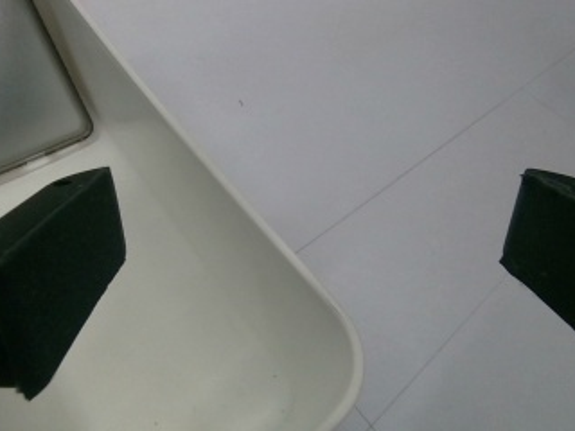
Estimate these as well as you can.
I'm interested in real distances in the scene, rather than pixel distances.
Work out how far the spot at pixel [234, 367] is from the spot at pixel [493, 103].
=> Just about 29.9 cm.
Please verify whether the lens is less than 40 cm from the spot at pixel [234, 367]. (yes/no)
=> yes
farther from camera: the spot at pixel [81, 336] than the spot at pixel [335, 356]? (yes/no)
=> yes
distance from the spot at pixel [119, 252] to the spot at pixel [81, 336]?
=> Roughly 13.1 cm in a straight line.
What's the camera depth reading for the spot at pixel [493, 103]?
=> Estimated at 33.1 cm.
